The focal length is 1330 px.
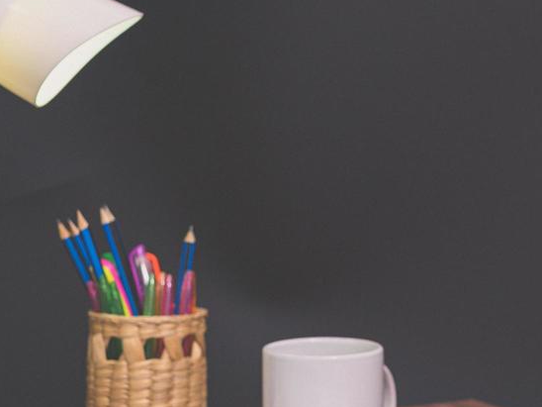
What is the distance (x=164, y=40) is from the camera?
1520mm

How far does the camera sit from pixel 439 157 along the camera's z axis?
1.60 metres

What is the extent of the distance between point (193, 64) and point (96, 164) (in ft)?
0.51

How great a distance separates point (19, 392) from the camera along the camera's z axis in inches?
59.5

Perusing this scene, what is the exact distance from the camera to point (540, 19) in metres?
1.59

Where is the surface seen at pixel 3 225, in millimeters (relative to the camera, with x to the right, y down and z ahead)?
(-289, 24, 1501)

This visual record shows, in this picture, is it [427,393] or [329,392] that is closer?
[329,392]

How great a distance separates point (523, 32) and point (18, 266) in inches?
25.5

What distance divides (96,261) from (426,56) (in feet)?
1.93

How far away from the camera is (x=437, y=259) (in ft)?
5.28

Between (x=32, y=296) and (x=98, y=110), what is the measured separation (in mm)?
218

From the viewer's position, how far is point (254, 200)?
156 centimetres

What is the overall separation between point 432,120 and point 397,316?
241 mm

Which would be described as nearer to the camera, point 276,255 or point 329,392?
point 329,392

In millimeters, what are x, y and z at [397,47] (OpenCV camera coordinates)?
(149, -186, 1573)

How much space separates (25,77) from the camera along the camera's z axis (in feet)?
3.39

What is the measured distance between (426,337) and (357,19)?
392 millimetres

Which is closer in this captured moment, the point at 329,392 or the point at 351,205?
the point at 329,392

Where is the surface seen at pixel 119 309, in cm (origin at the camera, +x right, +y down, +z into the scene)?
(-13, 9, 115)

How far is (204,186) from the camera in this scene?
155 cm

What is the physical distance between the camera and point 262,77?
5.08ft
